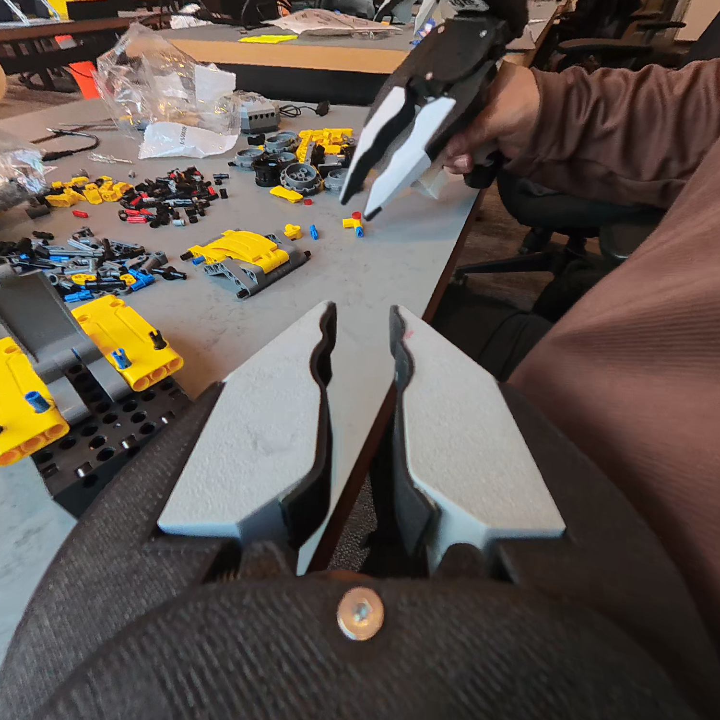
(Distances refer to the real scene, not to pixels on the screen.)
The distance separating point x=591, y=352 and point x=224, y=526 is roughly 18 cm.
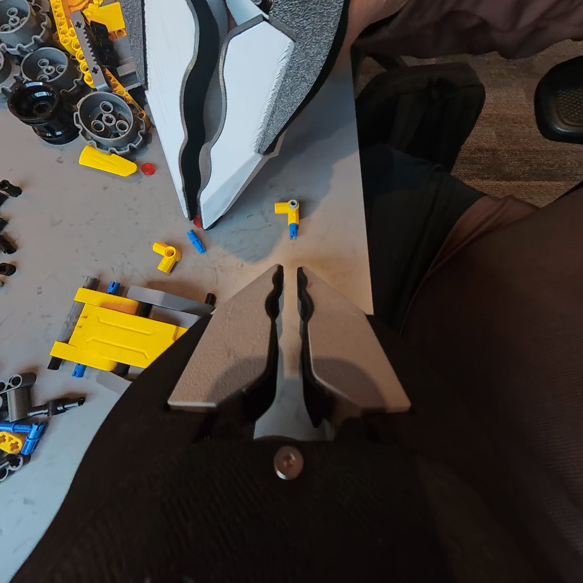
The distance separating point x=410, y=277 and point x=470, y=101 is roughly 54 cm.
